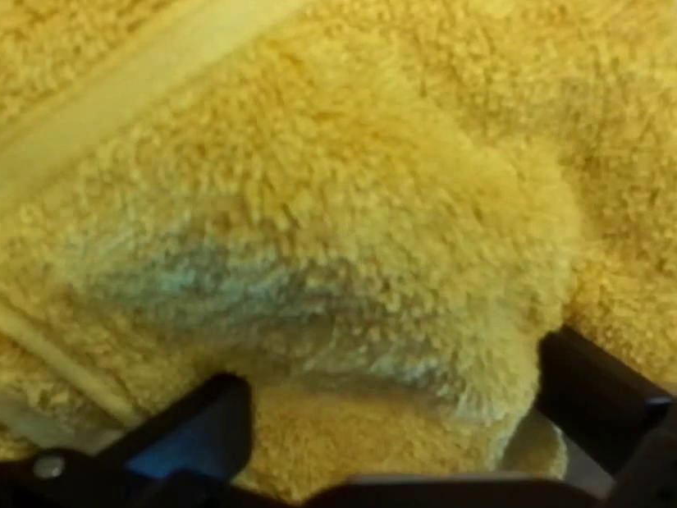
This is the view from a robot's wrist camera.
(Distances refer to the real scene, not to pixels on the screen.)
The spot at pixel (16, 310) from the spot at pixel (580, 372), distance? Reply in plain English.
I'd say 11.8 centimetres.

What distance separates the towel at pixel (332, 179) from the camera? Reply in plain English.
Estimated at 11.4 centimetres.

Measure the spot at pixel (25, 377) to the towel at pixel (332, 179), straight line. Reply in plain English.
Best guess: 7.4 centimetres.

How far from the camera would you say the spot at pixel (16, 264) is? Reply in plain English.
11.1 centimetres from the camera.

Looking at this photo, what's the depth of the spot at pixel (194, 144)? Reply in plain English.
It's 11.0 centimetres away.

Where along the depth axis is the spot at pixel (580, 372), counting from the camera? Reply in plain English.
Maybe 13.3 centimetres.

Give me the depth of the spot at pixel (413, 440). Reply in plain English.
Estimated at 13.7 centimetres.

